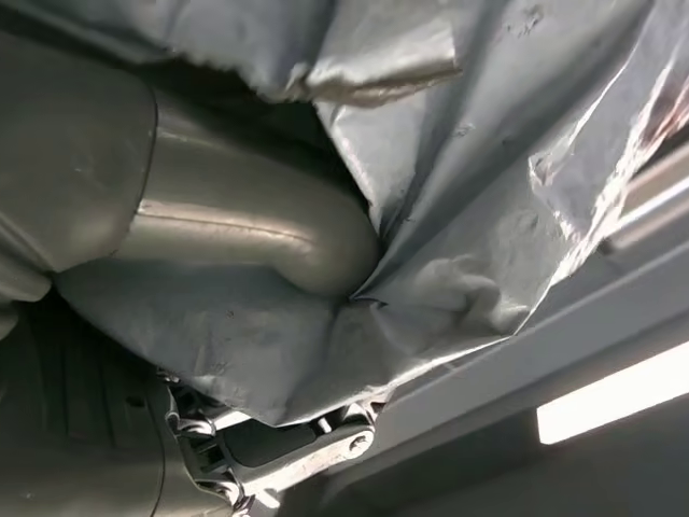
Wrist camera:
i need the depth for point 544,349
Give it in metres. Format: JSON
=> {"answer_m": 2.908}
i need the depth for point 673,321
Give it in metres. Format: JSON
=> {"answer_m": 2.559}
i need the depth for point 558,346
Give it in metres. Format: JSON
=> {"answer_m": 2.865}
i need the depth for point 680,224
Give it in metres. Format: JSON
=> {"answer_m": 2.499}
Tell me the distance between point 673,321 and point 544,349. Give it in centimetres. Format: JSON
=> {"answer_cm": 69.9}
